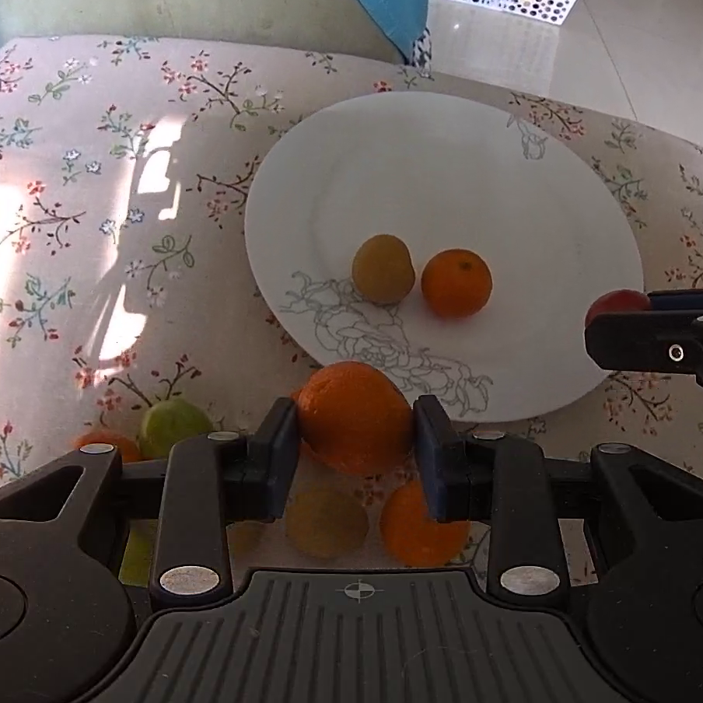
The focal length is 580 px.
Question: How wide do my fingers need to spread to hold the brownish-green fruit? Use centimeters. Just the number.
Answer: 2.7

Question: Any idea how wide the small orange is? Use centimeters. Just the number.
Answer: 3.1

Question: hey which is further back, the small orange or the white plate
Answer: white plate

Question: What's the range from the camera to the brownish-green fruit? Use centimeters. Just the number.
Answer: 24.9

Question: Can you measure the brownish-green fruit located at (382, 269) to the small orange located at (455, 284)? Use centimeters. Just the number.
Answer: 3.2

